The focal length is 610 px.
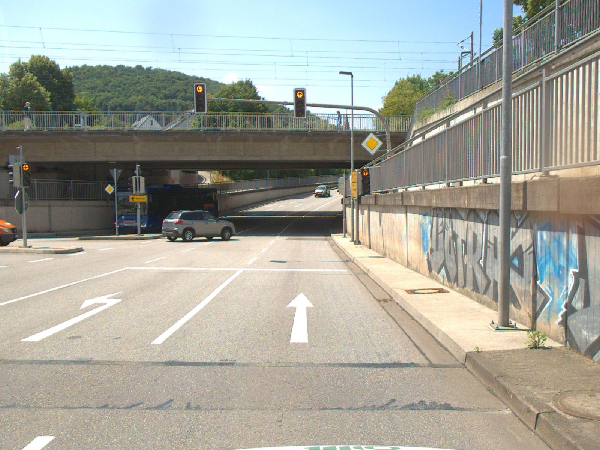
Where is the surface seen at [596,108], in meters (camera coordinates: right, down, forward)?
(2.92, -1.10, 5.87)

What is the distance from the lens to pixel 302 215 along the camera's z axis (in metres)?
63.8

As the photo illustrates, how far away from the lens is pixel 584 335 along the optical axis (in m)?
5.99

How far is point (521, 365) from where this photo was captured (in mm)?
5602

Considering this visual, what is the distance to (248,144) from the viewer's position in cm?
4291

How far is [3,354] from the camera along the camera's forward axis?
21.8 feet

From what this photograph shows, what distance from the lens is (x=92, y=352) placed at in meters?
6.88

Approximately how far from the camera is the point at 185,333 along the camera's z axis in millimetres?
7931

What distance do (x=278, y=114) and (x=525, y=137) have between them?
3360cm

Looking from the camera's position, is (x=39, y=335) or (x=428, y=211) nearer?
(x=39, y=335)

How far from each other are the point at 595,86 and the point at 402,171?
453 inches

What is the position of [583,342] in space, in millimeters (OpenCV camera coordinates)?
(2856, 1129, 6012)

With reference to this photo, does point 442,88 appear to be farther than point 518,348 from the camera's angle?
Yes

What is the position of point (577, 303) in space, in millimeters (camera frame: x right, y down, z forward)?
(2841, 763, 6117)

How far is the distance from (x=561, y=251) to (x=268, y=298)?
6.03 metres

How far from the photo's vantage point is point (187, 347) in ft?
23.3

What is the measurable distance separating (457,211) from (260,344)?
5.28 meters

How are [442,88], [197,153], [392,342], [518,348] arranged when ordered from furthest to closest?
[197,153] > [442,88] > [392,342] > [518,348]

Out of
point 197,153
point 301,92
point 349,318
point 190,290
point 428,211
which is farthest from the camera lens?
point 197,153

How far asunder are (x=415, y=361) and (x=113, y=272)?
1152cm

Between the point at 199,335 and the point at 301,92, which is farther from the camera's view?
the point at 301,92

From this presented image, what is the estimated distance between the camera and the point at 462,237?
35.0 ft

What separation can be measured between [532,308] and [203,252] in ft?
59.5
